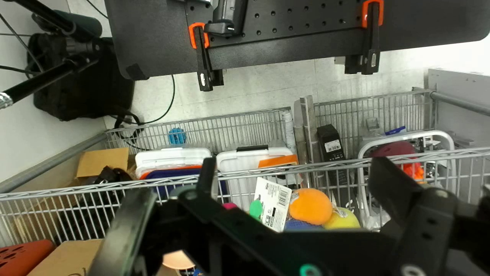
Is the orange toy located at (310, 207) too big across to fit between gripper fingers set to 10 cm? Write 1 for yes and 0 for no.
0

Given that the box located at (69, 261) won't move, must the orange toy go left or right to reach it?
Left.

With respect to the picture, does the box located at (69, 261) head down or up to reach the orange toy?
Up.

